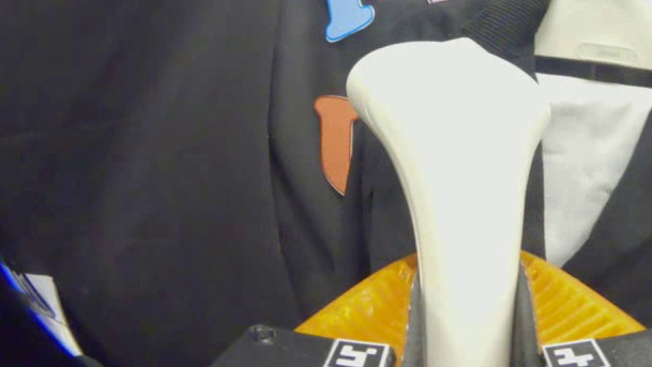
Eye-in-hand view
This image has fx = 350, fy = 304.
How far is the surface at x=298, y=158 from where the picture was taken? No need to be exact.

It's roughly 34 inches from the lens.

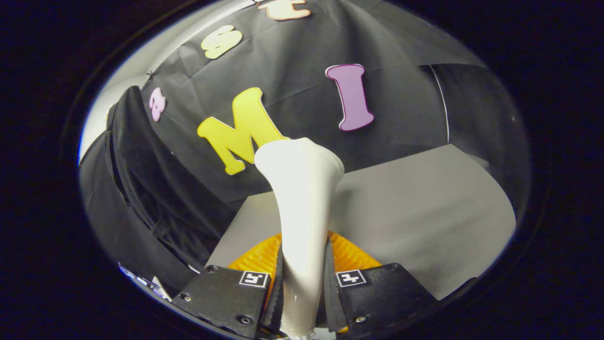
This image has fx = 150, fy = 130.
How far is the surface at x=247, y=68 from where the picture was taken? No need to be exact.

It's roughly 17 inches from the lens.

